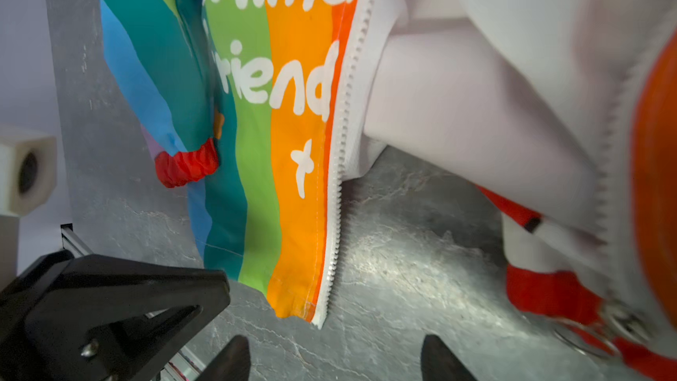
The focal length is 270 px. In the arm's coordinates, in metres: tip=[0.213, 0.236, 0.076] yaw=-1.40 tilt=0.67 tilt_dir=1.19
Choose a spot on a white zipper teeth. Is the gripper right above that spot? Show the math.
White zipper teeth: pixel (363, 14)
Spot straight below the gripper: (395, 283)
Error right in the picture ≈ -0.004 m
Error up in the picture ≈ 0.116 m
Picture right, in the arm's axes = (cos(yaw), sin(yaw)) = (cos(-1.40), sin(-1.40)) = (0.170, -0.985)
Picture up, in the arm's axes = (-sin(yaw), cos(yaw)) = (0.985, 0.170)
Move = error right · picture right + error up · picture up = -0.004 · (0.170, -0.985) + 0.116 · (0.985, 0.170) = (0.114, 0.024) m
Target = tip + move = (0.213, 0.236) + (0.114, 0.024) = (0.327, 0.260) m
Distance to move = √(0.114² + 0.024²) = 0.116 m
Lined up (within 0.02 m)? 0.116 ≥ 0.02, so no
